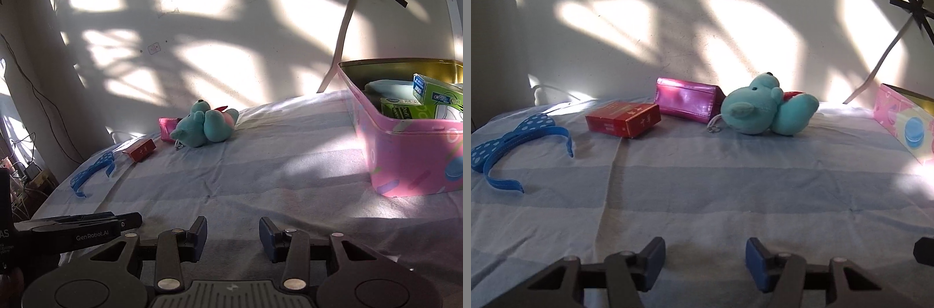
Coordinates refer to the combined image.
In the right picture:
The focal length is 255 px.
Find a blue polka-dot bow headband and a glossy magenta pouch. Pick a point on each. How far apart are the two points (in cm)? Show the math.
Blue polka-dot bow headband: pixel (512, 144), depth ≈ 27.9 cm
Glossy magenta pouch: pixel (689, 98), depth ≈ 32.2 cm
Gap in the image plane ≈ 25.6 cm
Depth gap = 32.2 − 27.9 = 4.3 cm
Total distance = √(gap in the image plane² + depth gap²) = √(25.6² + 4.3²) = 26.0 cm
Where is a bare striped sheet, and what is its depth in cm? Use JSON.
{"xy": [745, 186], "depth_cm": 21.8}
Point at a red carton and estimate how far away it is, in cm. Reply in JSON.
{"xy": [623, 119], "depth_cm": 27.2}
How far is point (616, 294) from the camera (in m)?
0.070
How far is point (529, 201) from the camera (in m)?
0.200
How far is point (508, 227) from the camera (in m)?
0.172
